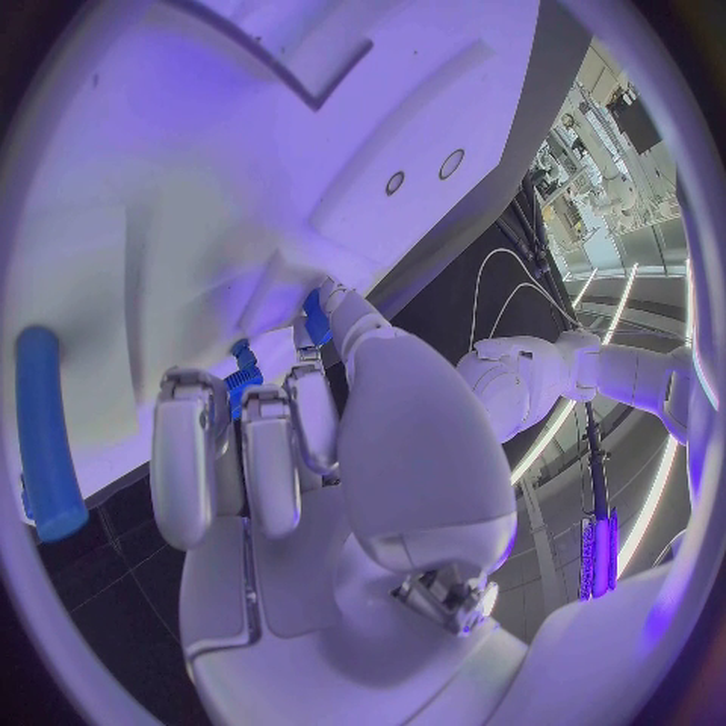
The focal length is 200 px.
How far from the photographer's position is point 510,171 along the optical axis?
19.4 cm

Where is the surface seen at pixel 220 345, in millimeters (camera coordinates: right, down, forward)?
(-86, -9, 113)

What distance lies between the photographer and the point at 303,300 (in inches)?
5.43

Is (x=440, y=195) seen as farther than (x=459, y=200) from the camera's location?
No

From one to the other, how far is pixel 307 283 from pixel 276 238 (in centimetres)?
4.5

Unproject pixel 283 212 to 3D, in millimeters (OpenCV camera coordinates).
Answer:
(-30, -50, 74)

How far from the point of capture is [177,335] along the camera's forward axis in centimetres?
7.6

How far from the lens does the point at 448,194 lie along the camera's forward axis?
0.474ft

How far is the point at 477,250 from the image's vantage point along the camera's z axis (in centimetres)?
56.2

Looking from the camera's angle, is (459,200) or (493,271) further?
(493,271)

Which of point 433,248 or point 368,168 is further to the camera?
point 433,248

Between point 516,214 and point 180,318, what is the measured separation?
0.841 m

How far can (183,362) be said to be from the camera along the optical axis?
0.094 metres

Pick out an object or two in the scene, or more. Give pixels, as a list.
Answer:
- blue peg (46, 431)

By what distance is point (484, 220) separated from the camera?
13.87 inches

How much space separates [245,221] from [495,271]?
74.9 centimetres

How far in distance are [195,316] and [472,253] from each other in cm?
72.3

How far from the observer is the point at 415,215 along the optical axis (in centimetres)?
14.2
